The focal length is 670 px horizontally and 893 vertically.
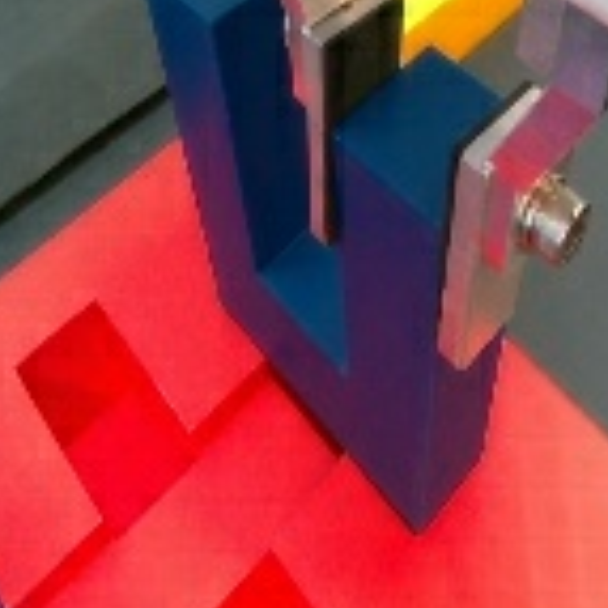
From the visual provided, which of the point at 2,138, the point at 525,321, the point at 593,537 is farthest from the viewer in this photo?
the point at 2,138

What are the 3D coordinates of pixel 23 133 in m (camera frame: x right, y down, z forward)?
(-0.143, -0.064, 0.364)

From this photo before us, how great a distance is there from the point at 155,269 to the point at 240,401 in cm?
5.5

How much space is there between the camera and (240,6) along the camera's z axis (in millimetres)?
163

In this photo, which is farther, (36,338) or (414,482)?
(36,338)

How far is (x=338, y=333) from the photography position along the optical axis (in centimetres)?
19.4

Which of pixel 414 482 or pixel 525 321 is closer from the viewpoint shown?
pixel 414 482

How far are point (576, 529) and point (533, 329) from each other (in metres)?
0.113

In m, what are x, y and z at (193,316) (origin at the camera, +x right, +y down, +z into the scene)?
(-0.040, 0.004, 0.249)

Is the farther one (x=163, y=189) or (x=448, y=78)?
(x=163, y=189)

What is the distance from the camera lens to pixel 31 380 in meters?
0.254

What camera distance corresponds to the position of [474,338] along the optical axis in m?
0.131

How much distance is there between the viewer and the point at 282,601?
0.740 ft

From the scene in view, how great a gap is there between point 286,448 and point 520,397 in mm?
81

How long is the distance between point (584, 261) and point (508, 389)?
0.118 metres

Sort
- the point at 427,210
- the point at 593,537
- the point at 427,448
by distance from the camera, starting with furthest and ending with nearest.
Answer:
the point at 593,537
the point at 427,448
the point at 427,210

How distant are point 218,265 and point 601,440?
134mm

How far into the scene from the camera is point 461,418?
17.2 cm

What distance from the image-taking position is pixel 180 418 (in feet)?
0.749

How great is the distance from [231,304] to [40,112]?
7.40 inches

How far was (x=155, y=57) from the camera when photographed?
1.285 ft

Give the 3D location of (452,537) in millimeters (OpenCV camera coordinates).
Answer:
(46, 54, 197)

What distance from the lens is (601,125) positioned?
35.4 cm
